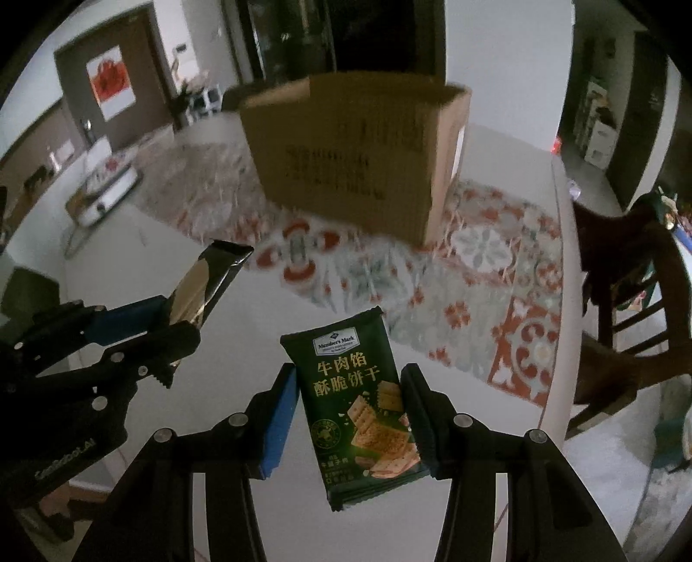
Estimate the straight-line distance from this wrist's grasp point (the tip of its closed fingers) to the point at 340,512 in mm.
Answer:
118

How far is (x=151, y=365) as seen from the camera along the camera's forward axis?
3.72 inches

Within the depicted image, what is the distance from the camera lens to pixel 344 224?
1.012ft

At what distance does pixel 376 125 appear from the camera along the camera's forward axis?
183 mm

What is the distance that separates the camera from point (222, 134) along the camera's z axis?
64.0 cm

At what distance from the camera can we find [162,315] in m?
0.119

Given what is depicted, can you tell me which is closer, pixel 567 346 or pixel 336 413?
pixel 336 413

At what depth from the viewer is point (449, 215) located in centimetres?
30.4

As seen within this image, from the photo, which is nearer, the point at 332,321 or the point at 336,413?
the point at 336,413

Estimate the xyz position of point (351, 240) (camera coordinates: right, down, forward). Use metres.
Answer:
(0.001, -0.064, 0.292)

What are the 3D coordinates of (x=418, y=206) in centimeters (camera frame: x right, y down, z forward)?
(6.3, -8.4, 23.0)

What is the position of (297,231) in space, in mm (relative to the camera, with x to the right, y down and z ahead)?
(-64, -81, 311)

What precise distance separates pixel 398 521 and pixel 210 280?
19.9 centimetres

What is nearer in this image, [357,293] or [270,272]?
[357,293]

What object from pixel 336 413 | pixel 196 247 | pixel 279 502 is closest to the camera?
pixel 336 413

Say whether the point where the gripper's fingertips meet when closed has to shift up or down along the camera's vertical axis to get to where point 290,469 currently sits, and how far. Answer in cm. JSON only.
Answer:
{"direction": "down", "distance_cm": 9.2}

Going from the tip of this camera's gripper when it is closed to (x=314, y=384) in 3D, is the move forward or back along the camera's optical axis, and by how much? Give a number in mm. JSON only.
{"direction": "back", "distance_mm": 21}

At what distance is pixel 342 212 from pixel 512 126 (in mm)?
1281

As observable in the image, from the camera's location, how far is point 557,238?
0.879 feet

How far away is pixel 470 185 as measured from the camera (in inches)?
13.37

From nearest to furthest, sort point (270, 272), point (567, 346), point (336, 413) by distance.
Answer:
1. point (336, 413)
2. point (567, 346)
3. point (270, 272)

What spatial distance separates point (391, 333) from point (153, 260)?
362mm

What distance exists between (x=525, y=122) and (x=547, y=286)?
1.242 meters

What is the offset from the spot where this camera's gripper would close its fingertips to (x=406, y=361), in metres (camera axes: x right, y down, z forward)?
(0.044, 0.015, 0.079)

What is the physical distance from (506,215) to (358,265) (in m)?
0.213

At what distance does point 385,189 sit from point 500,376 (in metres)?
0.196

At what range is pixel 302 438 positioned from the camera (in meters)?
0.181
